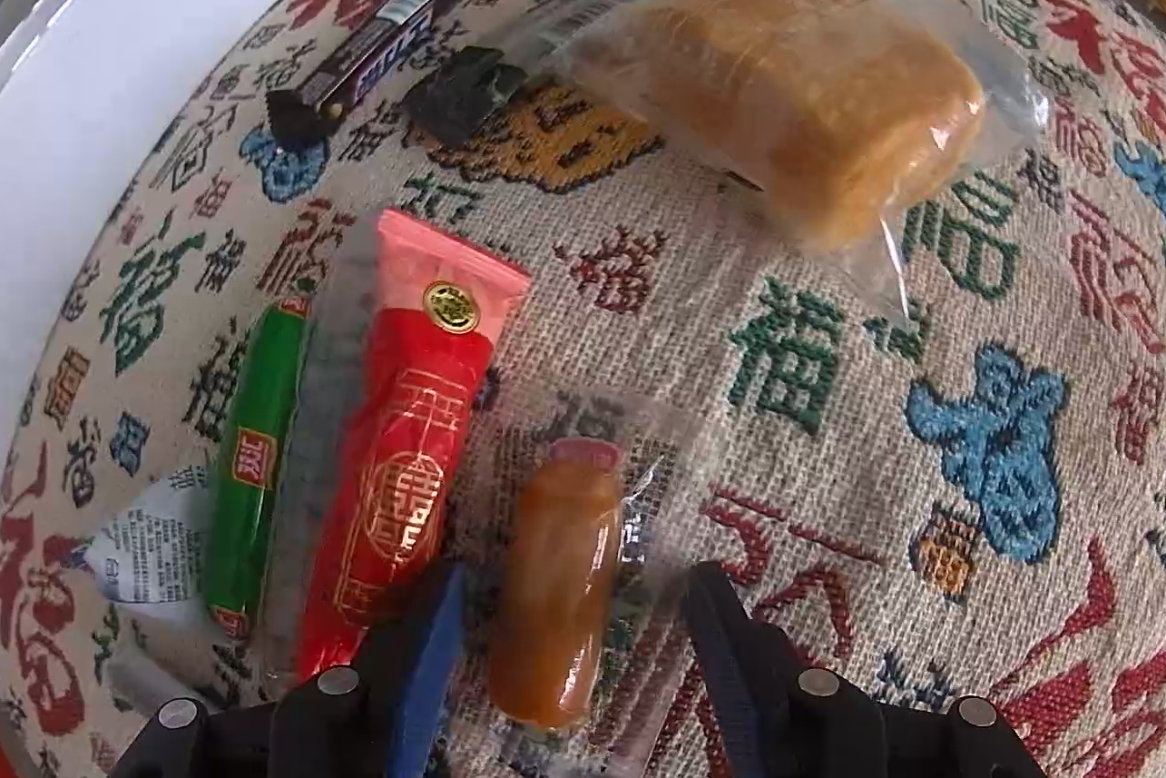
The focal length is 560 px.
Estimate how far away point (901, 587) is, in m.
0.113
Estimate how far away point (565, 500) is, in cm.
11.8
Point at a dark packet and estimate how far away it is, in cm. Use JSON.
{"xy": [466, 93], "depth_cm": 15.5}
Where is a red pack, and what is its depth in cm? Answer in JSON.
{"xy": [404, 465], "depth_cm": 11.3}
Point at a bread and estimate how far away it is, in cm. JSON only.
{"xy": [801, 93], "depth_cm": 9.6}
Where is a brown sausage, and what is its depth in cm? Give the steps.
Position in the image: (556, 583)
Endpoints: (503, 573), (612, 593)
Apparent size = √((612 - 503)² + (593 - 573)²) = 111 px
Physical size ≈ 2.4 cm
Depth = focal length × physical size / apparent size = 560 × 2.4 / 111 = 12.1 cm
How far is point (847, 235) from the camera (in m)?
0.120
